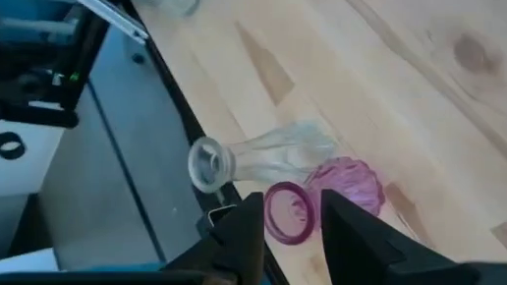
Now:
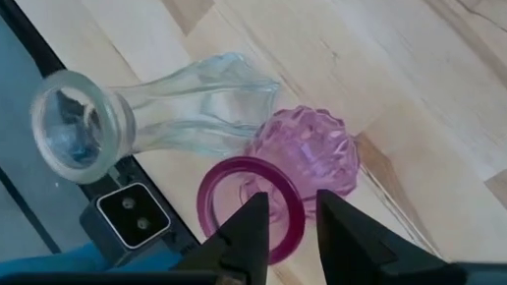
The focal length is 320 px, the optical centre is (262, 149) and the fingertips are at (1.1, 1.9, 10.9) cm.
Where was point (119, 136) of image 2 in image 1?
[226, 170]
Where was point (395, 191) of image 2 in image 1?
[418, 229]
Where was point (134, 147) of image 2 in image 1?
[233, 177]
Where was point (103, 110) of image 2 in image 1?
[221, 156]
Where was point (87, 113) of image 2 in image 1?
[213, 158]
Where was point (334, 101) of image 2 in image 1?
[373, 158]
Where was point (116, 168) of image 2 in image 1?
[221, 190]
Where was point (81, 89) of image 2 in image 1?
[211, 146]
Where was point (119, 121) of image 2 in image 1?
[227, 162]
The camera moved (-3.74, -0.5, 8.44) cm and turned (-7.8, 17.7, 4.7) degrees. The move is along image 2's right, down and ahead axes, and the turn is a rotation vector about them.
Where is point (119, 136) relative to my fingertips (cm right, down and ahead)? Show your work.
In image 1: (226, 170)
Lens distortion: small
With the camera's turn undone = (226, 170) rotated by (7.8, -17.7, -4.7) degrees = (119, 133)
Parallax in y = 133 - 136 = -3 px, too small to triangulate
Depth by eye ≈ 10.4 cm
Right of the camera = (x - centre x) × depth / focal length = (119 - 262) × 10.4 / 320 = -4.6 cm
Down from the camera = (y - centre y) × depth / focal length = (136 - 149) × 10.4 / 320 = -0.4 cm
From the fingertips = (right, down, depth) - fingertips = (-4.6, -0.4, 10.4) - (1.1, 1.9, 10.9) = (-5.7, -2.3, -0.5) cm
Between the fingers? no
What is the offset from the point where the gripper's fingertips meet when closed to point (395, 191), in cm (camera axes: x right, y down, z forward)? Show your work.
In image 1: (418, 229)
Lens distortion: small
With the camera's turn undone = (418, 229) rotated by (7.8, -17.7, -4.7) degrees = (310, 171)
Parallax in x = 310 - 395 = -85 px
Pixels from centre = 310 - 262 = 48 px
Depth = (focal length × move right - pixels from centre × move ahead) / parallax = (320 × (-3.74) - 48 × 8.44) / (-85) = (-1196.8 - 405.12) / (-85) = -1601.92 / (-85) = 18.8 cm
Right of the camera = (x - centre x) × depth / focal length = (395 - 262) × 18.8 / 320 = 7.8 cm
Down from the camera = (y - centre y) × depth / focal length = (191 - 149) × 18.8 / 320 = 2.5 cm
From the fingertips = (right, down, depth) - fingertips = (7.8, 2.5, 18.8) - (1.1, 1.9, 10.9) = (6.7, 0.6, 7.9) cm
Between the fingers? no
